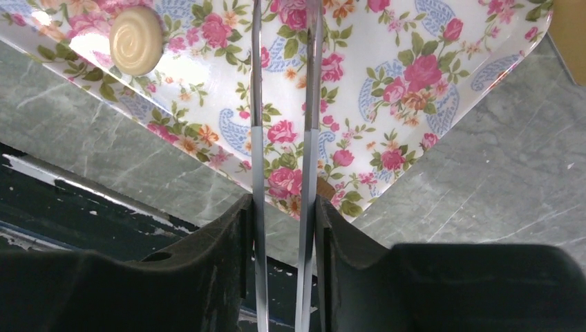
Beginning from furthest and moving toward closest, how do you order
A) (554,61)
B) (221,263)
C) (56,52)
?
1. (554,61)
2. (56,52)
3. (221,263)

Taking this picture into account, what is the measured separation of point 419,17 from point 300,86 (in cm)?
8.5

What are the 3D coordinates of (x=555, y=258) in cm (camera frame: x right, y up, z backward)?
(2.8, -1.0, -3.3)

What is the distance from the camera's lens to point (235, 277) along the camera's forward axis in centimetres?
10.1

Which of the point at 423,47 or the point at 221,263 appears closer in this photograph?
the point at 221,263

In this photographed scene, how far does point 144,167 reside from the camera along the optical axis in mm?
217

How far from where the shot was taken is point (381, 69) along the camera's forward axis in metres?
0.197

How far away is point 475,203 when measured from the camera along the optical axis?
0.264 meters

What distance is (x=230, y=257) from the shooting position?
3.66 inches

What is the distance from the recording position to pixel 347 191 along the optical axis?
24.0cm

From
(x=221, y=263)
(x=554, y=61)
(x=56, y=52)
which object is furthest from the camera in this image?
(x=554, y=61)

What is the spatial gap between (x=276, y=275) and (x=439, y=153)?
0.589ft

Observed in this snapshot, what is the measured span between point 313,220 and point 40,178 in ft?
0.677

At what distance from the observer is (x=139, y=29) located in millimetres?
164

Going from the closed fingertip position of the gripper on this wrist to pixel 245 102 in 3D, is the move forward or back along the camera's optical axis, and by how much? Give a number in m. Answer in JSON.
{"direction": "forward", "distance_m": 0.049}

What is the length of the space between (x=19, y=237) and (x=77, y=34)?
0.549ft

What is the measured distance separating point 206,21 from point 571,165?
0.312 m

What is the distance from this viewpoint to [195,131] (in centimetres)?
20.6

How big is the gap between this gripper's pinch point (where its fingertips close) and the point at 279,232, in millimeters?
115

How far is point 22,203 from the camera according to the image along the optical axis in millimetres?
219

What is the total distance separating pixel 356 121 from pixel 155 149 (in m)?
0.143

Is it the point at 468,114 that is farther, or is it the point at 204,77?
the point at 468,114

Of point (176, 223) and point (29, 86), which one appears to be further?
point (176, 223)

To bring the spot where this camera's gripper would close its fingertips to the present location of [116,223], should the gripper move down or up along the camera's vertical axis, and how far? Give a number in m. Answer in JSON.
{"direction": "down", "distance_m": 0.028}

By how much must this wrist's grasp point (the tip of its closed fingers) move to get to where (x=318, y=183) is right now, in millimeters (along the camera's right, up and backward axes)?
(21, 4, -82)

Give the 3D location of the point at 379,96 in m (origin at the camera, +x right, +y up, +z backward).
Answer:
(0.056, 0.047, -0.206)

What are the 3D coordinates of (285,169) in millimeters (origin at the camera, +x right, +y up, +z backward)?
(-10, -4, -226)
